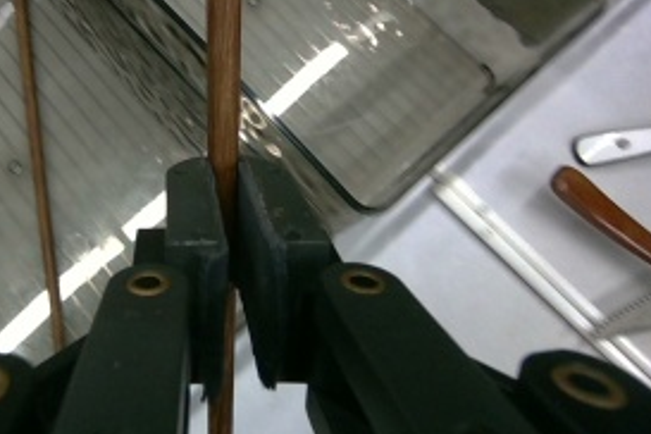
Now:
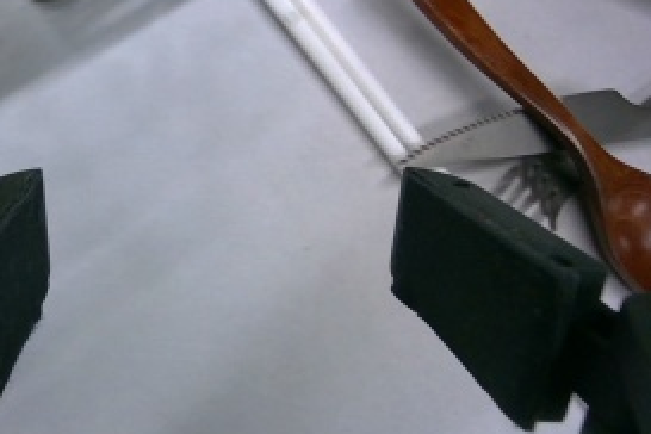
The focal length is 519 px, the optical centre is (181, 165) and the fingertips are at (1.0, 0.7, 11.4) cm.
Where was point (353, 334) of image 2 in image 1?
out of view
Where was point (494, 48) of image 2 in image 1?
[650, 243]
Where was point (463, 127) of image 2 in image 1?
[634, 303]
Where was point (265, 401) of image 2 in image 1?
out of view
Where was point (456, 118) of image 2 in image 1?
[623, 290]
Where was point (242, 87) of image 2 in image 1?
[458, 287]
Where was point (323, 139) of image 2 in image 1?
[522, 318]
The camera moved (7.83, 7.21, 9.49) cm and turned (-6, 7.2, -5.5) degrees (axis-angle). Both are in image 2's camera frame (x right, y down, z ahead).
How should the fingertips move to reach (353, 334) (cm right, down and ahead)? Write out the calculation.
In image 1: out of view, so can't triangulate
Depth ≈ 17.3 cm
Right of the camera = (x − centre x) × depth / focal length = (353 − 181) × 17.3 / 519 = 5.7 cm
Down from the camera = (y − centre y) × depth / focal length = (334 − 165) × 17.3 / 519 = 5.6 cm
Offset = (right, down, depth) − fingertips = (5.7, 5.6, 17.3) − (1.0, 0.7, 11.4) = (4.7, 4.9, 5.9) cm
Between the fingers? no
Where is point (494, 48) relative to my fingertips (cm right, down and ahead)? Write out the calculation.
In image 1: (650, 243)
Lens distortion: small
Without the rotation = (650, 243) rotated by (6, -7.2, 5.5) degrees = (532, 220)
Disparity in y = 220 − 48 = 172 px
Pixels from centre = 220 − 165 = 55 px
Depth = (focal length × move down − pixels from centre × move ahead) / disparity = (519 × 7.21 − 55 × 9.49) / 172 = (3741.99 − 521.95) / 172 = 3220.04 / 172 = 18.7 cm
Right of the camera = (x − centre x) × depth / focal length = (494 − 181) × 18.7 / 519 = 11.3 cm
Down from the camera = (y − centre y) × depth / focal length = (48 − 165) × 18.7 / 519 = -4.2 cm
Offset = (right, down, depth) − fingertips = (11.3, -4.2, 18.7) − (1.0, 0.7, 11.4) = (10.3, -4.9, 7.3) cm
Between the fingers? no
